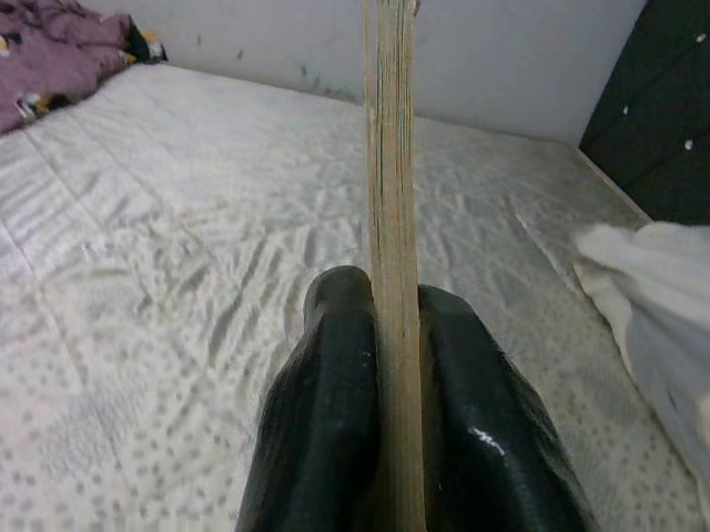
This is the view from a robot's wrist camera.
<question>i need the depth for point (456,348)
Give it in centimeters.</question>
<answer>Roughly 6.7 cm from the viewpoint.</answer>
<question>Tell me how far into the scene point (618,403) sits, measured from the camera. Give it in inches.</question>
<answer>Depth: 20.7 in.</answer>
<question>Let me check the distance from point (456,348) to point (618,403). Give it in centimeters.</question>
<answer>That's roughly 56.4 cm.</answer>
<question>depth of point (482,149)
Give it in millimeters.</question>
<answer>1194 mm.</answer>
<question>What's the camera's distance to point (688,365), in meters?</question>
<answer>Approximately 0.464 m.</answer>
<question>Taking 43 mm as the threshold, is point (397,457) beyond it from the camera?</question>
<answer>Yes</answer>
